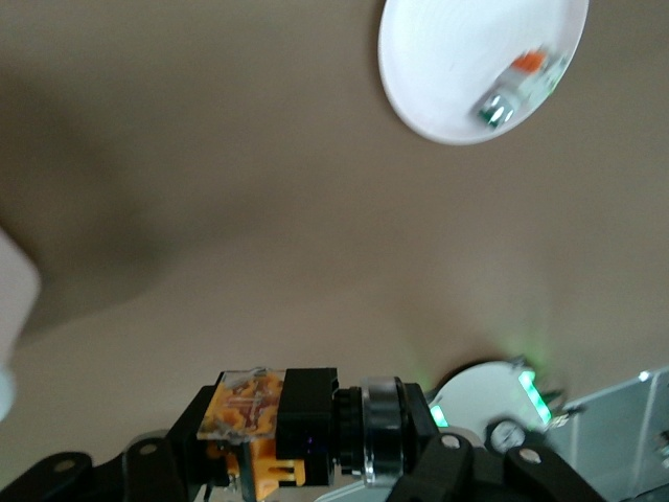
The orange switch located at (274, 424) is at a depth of 12.2 centimeters.
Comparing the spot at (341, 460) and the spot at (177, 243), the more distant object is the spot at (177, 243).
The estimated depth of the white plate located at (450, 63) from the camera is 36.2 centimeters.
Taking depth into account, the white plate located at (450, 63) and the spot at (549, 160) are 17.0 centimeters apart.
